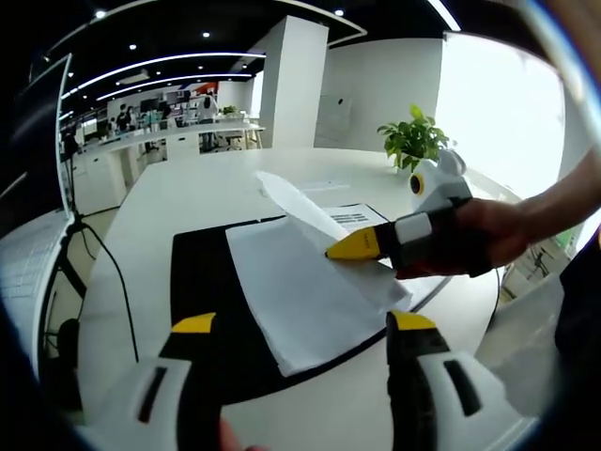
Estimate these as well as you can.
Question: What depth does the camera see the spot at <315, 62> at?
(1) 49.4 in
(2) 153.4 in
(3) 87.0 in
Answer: (3) 87.0 in

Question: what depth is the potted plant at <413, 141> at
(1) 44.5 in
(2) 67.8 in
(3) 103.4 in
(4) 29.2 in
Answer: (4) 29.2 in

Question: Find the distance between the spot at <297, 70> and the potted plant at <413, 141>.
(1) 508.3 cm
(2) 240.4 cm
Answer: (2) 240.4 cm

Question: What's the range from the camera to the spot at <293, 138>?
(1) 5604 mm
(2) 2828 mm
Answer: (2) 2828 mm

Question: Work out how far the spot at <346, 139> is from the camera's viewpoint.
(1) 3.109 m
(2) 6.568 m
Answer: (1) 3.109 m

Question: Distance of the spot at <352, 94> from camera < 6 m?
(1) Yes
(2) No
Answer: (1) Yes

